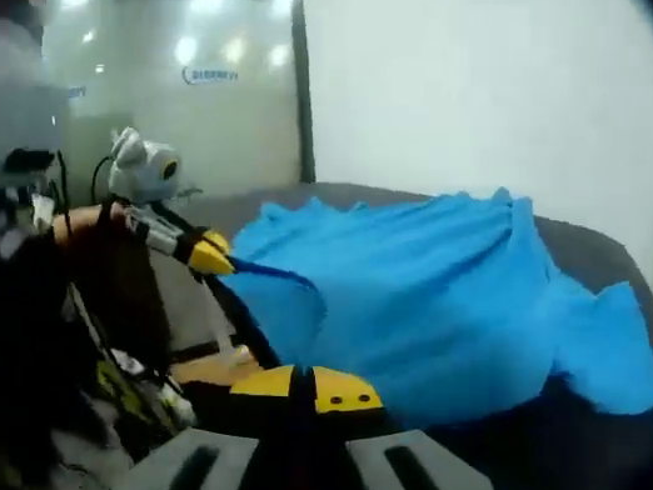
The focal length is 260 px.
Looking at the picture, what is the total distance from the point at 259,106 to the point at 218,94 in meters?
0.20

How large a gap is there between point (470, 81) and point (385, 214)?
0.52 metres

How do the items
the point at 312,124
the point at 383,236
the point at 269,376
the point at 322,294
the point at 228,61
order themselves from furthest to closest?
the point at 312,124
the point at 228,61
the point at 383,236
the point at 322,294
the point at 269,376

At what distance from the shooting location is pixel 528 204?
47.2cm

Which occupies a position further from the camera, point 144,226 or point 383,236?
point 383,236

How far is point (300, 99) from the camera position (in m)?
1.11

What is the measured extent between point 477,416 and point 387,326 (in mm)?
82

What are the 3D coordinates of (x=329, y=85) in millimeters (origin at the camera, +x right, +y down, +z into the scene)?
(24, -690, 995)

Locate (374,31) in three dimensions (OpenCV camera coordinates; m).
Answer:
(0.193, -0.781, 0.725)

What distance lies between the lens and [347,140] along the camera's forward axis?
1.02 metres

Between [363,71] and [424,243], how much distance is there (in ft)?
2.75

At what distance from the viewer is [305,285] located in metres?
0.22

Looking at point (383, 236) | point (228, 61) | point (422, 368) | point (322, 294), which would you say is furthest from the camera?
point (228, 61)

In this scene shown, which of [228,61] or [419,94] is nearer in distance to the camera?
[419,94]

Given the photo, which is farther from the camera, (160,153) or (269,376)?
(160,153)

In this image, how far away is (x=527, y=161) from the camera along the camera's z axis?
1.648ft

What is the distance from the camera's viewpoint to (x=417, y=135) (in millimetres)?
764

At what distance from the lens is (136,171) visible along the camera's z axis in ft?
0.71

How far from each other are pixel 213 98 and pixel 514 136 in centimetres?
105.0

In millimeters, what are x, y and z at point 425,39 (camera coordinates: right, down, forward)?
(327, -644, 599)

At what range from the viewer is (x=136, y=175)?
0.710ft

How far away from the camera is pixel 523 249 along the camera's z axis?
0.894 ft

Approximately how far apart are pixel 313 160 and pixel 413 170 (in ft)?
1.81
